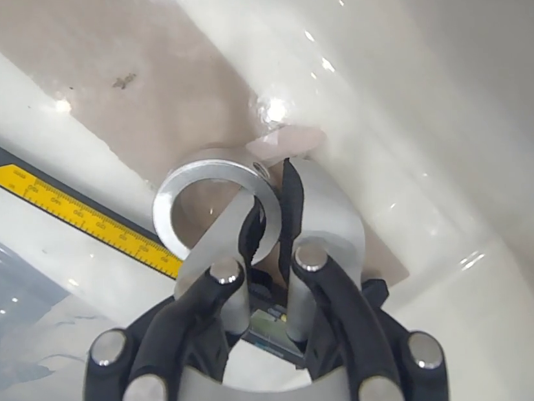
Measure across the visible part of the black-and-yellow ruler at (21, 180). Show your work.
Physical span ≈ 1.3 cm
Endpoints: (14, 194), (31, 165)
Apparent span = √((31 − 14)² + (194 − 165)²) = 34 px
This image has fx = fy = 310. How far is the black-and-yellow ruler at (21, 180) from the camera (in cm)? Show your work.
Depth = focal length × physical span ÷ apparent span = 310 × 1.3 ÷ 34 = 11.9 cm
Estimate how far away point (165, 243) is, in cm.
12.0
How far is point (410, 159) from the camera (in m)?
0.115
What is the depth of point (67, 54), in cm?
10.1
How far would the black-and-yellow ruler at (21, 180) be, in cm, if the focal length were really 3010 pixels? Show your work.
Depth = focal length × physical span ÷ apparent span = 3010 × 1.3 ÷ 34 = 115.1 cm
